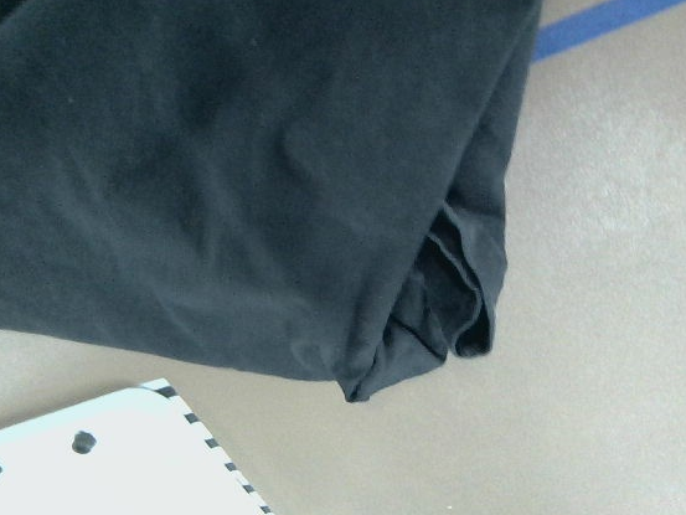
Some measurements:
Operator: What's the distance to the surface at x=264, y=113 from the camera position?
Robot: around 19.2 centimeters
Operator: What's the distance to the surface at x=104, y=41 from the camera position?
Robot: around 18.4 centimeters
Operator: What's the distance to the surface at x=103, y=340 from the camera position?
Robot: around 24.7 centimeters
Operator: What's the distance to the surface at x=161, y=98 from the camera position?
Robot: around 19.3 centimeters
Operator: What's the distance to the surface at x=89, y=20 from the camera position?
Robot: around 18.1 centimeters
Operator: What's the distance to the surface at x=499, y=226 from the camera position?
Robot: around 21.4 centimeters
